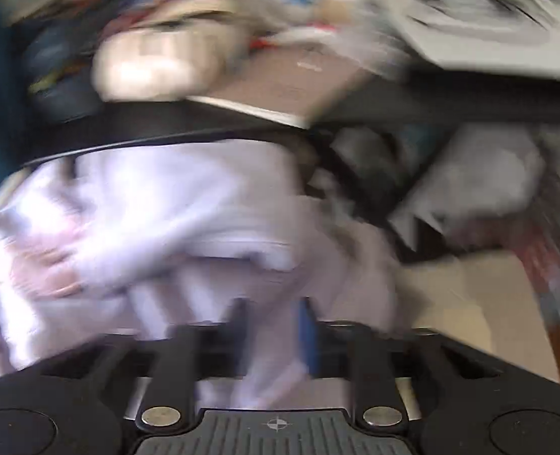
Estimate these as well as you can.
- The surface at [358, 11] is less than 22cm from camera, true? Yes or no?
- No
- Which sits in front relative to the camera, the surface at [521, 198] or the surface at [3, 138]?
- The surface at [3, 138]
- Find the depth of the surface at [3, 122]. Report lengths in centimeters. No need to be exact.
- About 47cm
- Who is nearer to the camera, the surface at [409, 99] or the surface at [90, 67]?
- The surface at [409, 99]
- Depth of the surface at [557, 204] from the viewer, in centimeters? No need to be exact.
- About 82cm
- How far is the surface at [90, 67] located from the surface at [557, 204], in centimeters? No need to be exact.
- About 111cm
